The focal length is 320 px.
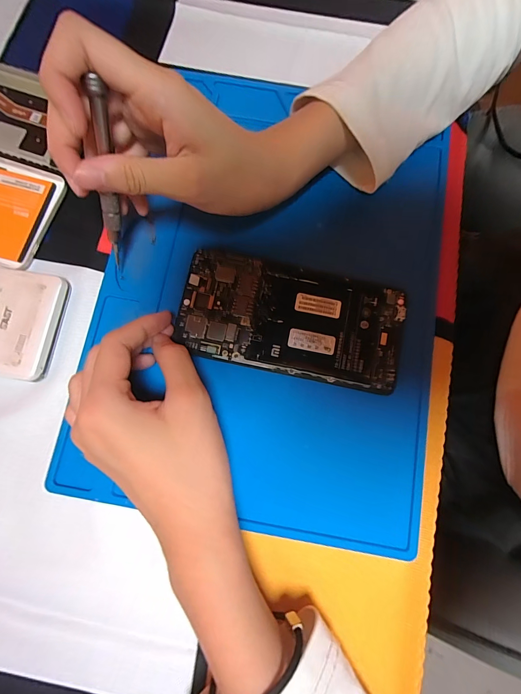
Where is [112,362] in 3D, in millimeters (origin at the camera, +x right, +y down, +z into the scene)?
(-75, 8, 164)

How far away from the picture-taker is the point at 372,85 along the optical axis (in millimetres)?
210

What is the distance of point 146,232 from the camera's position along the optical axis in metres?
0.230

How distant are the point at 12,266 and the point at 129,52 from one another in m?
0.159

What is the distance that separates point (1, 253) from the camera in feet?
0.746

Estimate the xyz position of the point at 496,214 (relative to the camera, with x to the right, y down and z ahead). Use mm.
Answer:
(377, -212, 517)

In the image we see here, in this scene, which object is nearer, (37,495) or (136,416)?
(136,416)

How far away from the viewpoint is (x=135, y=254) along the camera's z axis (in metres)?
0.230

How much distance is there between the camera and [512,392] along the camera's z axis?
303 millimetres

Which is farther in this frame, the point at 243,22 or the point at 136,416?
the point at 243,22

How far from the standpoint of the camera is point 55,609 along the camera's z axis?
0.190 meters

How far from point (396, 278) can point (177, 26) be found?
0.281 meters

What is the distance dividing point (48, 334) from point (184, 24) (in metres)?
0.282

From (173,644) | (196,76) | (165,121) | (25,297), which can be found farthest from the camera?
(196,76)

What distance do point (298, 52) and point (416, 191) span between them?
0.167 metres

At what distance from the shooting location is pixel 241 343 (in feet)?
0.694

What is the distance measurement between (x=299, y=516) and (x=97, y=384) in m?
0.142

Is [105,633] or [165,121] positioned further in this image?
[105,633]

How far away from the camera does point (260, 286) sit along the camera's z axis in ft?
0.716

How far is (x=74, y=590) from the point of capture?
0.192 m

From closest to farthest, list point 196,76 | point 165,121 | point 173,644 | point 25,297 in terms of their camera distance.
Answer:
point 165,121 < point 173,644 < point 25,297 < point 196,76

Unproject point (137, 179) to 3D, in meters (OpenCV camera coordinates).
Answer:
(-0.064, -0.087, 0.168)

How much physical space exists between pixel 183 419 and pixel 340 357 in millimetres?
108
